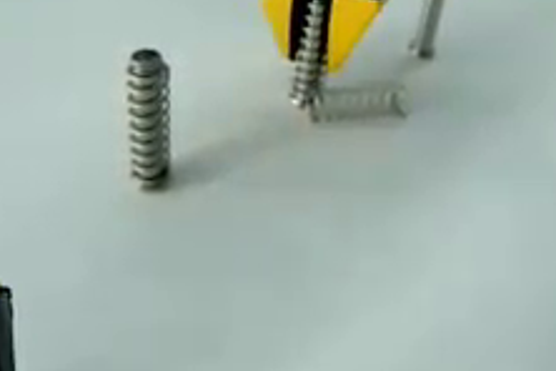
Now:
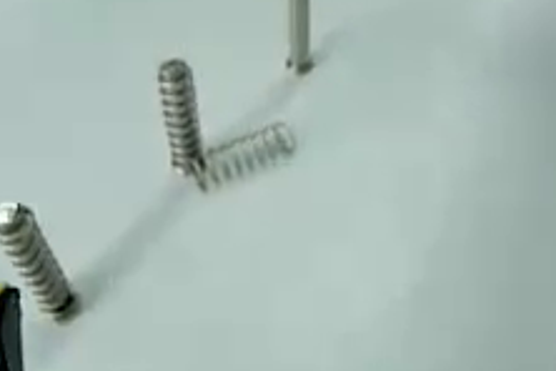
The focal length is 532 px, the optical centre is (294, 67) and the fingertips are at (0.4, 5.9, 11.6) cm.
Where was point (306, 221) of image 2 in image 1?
[405, 173]
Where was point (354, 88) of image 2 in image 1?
[468, 85]
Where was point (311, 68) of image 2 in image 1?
[432, 58]
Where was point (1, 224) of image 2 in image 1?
[136, 68]
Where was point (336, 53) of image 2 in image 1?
[457, 55]
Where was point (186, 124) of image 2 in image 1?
[316, 59]
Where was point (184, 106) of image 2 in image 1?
[319, 41]
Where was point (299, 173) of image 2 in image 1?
[402, 136]
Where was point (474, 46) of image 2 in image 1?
out of view
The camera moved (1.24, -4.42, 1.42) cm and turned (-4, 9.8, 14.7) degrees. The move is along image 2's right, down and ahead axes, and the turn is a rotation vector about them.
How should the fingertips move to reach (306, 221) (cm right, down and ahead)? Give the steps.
In image 1: (405, 173)
Lens distortion: small
Without the rotation = (405, 173) rotated by (4, -9.8, -14.7) degrees = (330, 114)
Disparity in y = 114 - 221 = -107 px
Pixels from centre = 114 - 67 = 47 px
Depth = (focal length · move down - pixels from centre · move ahead) / disparity = (532 · (-4.42) - 47 · 1.42) / (-107) = (-2351.44 - 66.74) / (-107) = -2418.18 / (-107) = 22.6 cm
Right of the camera ≈ 0.5 cm
Down from the camera ≈ 6.8 cm
From the fingertips = (right, down, depth) - fingertips = (0.5, 6.8, 22.6) - (0.4, 5.9, 11.6) = (0.1, 0.9, 11.0) cm
Between the fingers? no
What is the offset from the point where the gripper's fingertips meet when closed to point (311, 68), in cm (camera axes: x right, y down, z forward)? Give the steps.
In image 1: (432, 58)
Lens distortion: small
Without the rotation = (432, 58) rotated by (4, -9.8, -14.7) degrees = (328, -1)
Disparity in y = -1 - 68 = -69 px
Pixels from centre = -1 - 67 = -68 px
Depth = (focal length · move down - pixels from centre · move ahead) / disparity = (532 · (-4.42) - (-68) · 1.42) / (-69) = (-2351.44 - (-96.56)) / (-69) = -2254.88 / (-69) = 32.7 cm
Right of the camera = (x - centre x) · depth / focal length = (311 - 294) · 32.7 / 532 = 1.0 cm
Down from the camera = (y - centre y) · depth / focal length = (68 - 67) · 32.7 / 532 = 0.1 cm
From the fingertips = (right, down, depth) - fingertips = (1.0, 0.1, 32.7) - (0.4, 5.9, 11.6) = (0.6, -5.8, 21.1) cm
Between the fingers? no
